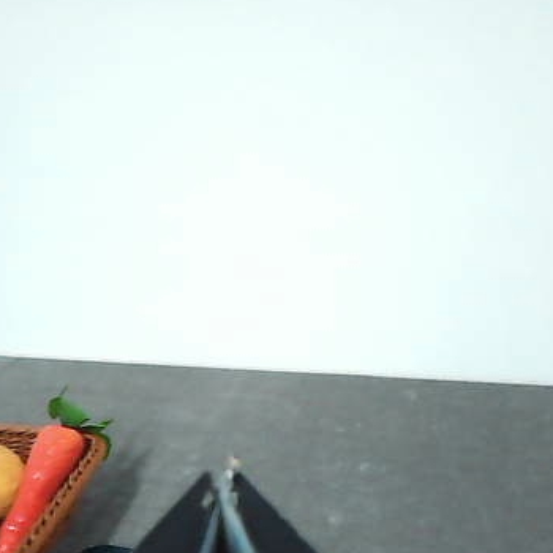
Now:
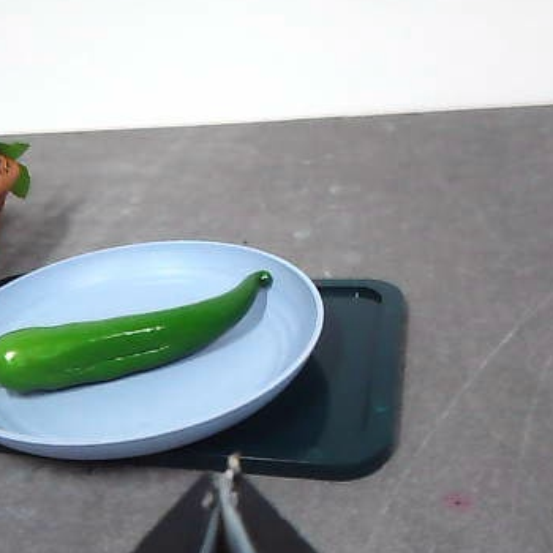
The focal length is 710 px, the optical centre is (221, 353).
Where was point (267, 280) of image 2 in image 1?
out of view
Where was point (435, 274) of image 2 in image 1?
out of view
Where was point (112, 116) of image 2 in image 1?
[174, 355]
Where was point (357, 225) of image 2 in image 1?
[382, 514]
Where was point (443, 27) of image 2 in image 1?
[459, 318]
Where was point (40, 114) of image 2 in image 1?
[112, 348]
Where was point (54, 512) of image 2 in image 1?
out of view
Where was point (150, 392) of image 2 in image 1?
out of view
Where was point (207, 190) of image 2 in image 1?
[255, 453]
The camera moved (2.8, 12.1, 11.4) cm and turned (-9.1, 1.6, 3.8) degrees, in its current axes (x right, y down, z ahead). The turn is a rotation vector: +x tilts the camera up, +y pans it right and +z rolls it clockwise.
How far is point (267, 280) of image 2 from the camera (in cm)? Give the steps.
Same point in image 1: out of view, so can't triangulate
Depth ≈ 39.3 cm
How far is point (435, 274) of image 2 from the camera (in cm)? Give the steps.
Same point in image 1: out of view, so can't triangulate
Depth ≈ 43.6 cm
